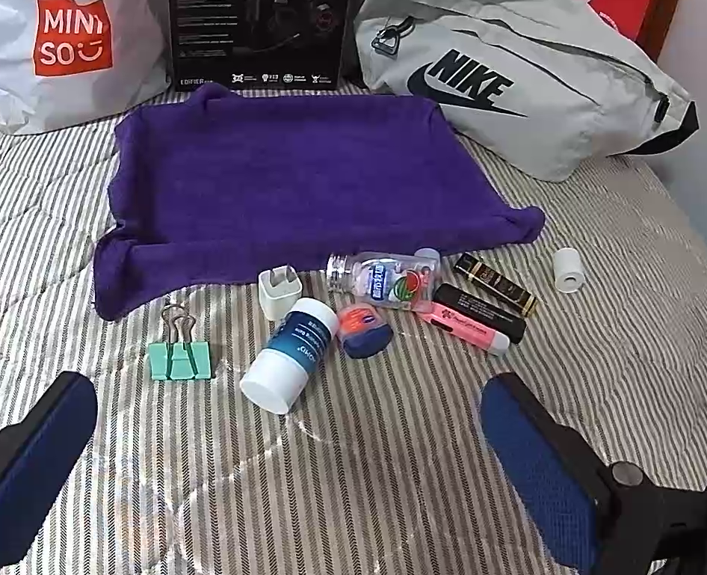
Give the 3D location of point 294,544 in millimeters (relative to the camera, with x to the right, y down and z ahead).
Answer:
(-30, 154, 241)

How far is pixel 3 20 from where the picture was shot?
30.8 centimetres

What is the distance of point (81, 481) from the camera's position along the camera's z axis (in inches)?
9.25

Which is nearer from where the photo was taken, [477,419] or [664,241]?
[477,419]

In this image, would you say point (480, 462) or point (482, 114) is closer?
point (480, 462)

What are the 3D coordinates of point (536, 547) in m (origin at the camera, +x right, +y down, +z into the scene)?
(0.128, 0.176, 0.257)

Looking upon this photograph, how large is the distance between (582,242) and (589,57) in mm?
199

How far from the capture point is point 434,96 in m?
0.498

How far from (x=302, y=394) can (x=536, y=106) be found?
37.9 cm

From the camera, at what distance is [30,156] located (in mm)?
401

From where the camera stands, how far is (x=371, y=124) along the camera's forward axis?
0.494 meters

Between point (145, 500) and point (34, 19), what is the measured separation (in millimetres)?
452

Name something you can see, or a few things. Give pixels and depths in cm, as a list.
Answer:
- blue lip-balm tin (365, 328): 32.3 cm
- blue-labelled white bottle (294, 354): 28.4 cm
- white MINISO bag (58, 25): 32.6 cm
- white plug (279, 291): 32.2 cm
- pink highlighter (465, 328): 34.6 cm
- green binder clip (181, 358): 29.1 cm

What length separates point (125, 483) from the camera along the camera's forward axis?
0.793 feet

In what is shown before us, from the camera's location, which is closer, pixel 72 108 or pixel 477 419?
pixel 477 419

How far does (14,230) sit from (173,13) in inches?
11.72

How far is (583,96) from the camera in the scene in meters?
0.415

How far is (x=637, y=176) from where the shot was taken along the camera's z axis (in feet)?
1.862
